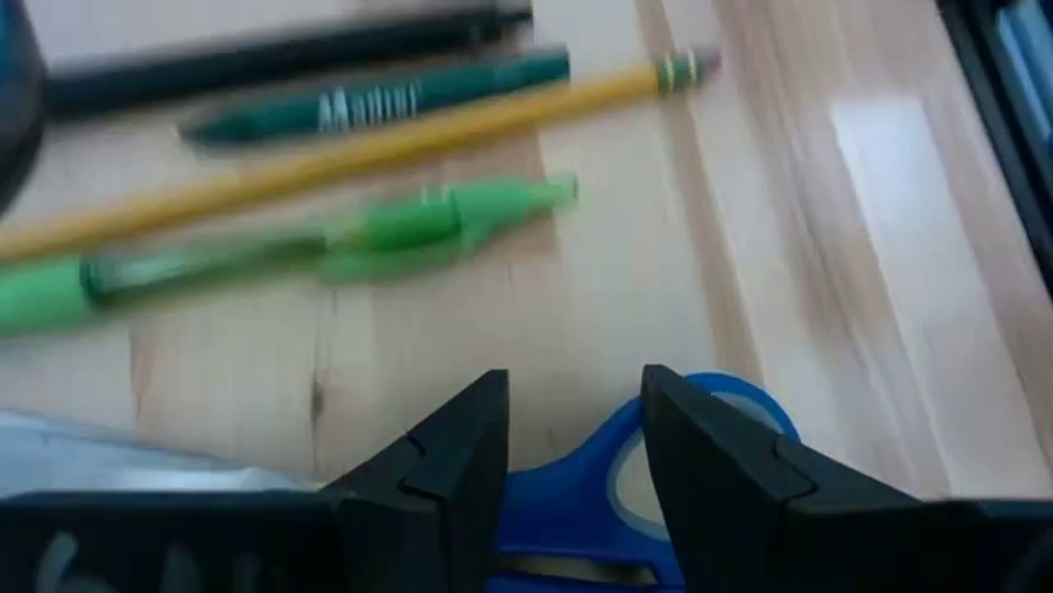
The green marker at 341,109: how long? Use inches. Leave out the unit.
3.1

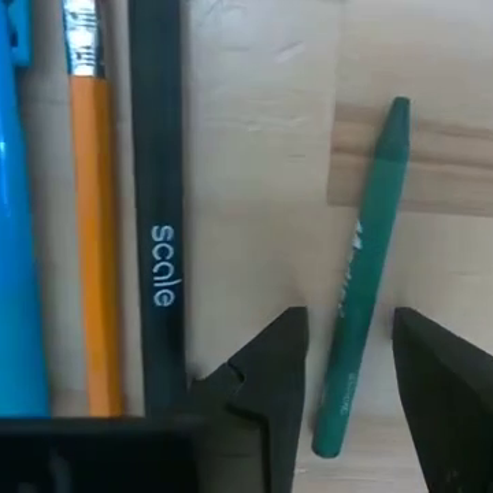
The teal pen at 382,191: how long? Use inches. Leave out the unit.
3.5

